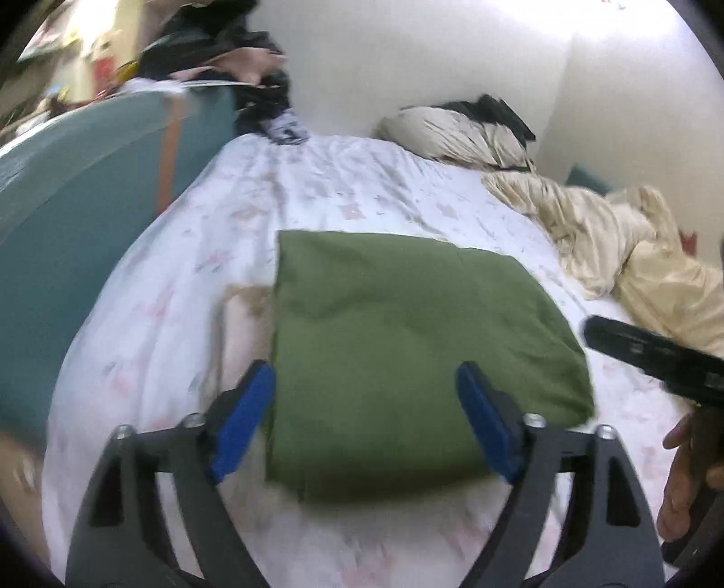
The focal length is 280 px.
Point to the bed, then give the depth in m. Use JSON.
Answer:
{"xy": [362, 190], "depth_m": 0.577}

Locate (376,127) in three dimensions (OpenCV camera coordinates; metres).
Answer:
(0.058, -0.696, 1.047)

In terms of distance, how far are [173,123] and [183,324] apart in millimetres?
338

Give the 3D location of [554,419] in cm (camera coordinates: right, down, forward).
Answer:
(13.6, 9.2, 14.8)

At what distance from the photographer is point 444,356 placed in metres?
0.169

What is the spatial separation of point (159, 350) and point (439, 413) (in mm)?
219

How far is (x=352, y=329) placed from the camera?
0.175 m

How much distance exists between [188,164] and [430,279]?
0.495 m

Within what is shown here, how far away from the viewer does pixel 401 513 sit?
0.506 feet

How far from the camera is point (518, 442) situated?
0.061 meters

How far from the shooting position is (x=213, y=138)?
0.518m

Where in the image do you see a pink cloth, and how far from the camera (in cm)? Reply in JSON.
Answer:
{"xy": [245, 326], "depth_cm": 19.4}

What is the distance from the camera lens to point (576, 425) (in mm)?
150

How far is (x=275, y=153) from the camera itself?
665 mm

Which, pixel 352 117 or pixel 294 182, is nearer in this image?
pixel 294 182

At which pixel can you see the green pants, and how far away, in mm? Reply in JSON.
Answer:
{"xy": [407, 344], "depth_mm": 171}

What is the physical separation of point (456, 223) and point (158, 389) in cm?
56.8

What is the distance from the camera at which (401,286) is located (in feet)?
0.689

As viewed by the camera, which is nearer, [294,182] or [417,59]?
[294,182]

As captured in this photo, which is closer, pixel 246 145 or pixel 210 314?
pixel 210 314
